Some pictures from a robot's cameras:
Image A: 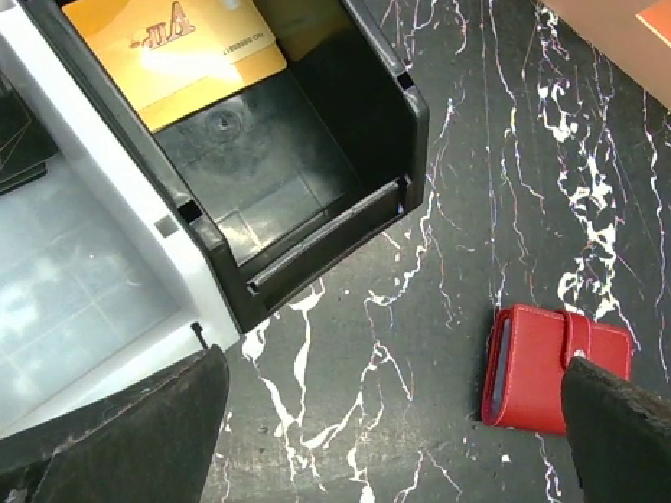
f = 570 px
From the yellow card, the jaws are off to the right as seen in the photo.
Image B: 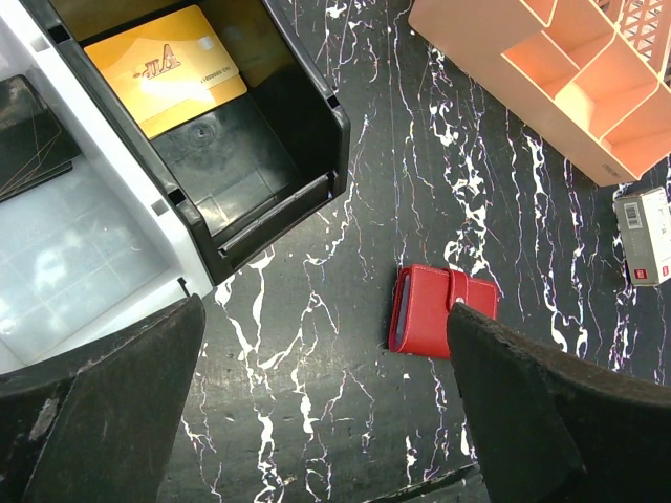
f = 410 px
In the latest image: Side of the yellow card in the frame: left.
